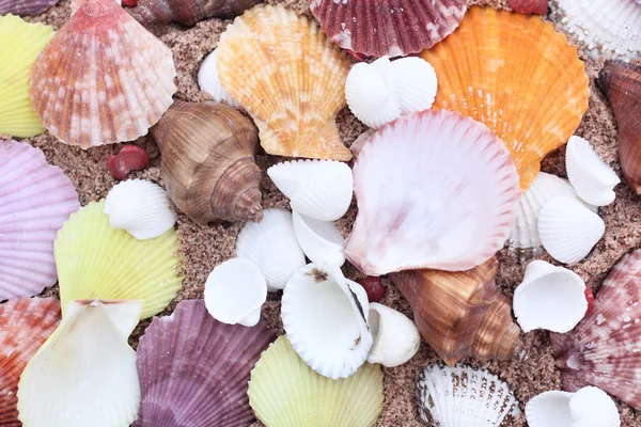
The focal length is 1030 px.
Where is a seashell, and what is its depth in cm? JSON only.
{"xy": [506, 83], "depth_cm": 33.6}
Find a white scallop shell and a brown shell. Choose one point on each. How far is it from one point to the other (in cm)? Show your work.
White scallop shell: pixel (327, 320), depth ≈ 33.3 cm
Brown shell: pixel (462, 312), depth ≈ 31.6 cm
Gap across the image ≈ 4.1 cm
Depth gap = 33.3 - 31.6 = 1.7 cm
Total distance = sqrt(gap across the image^2 + depth gap^2) = sqrt(4.1^2 + 1.7^2) = 4.4 cm
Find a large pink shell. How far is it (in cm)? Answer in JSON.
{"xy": [431, 195], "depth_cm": 33.3}
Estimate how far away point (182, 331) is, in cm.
33.7
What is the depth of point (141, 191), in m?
0.338
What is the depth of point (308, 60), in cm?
34.3
